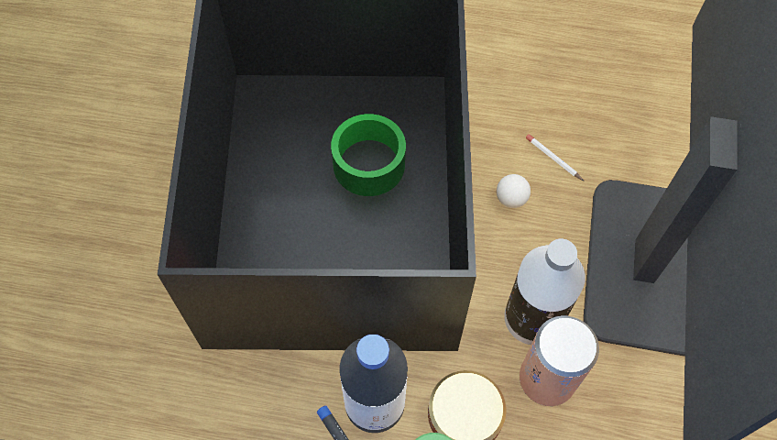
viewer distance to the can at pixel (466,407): 925mm.
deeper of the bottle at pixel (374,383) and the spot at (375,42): The spot at (375,42).
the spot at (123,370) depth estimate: 978mm.
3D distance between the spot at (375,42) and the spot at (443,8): 107mm.
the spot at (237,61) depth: 1140mm.
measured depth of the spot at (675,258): 1035mm.
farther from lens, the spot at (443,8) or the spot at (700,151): The spot at (443,8).
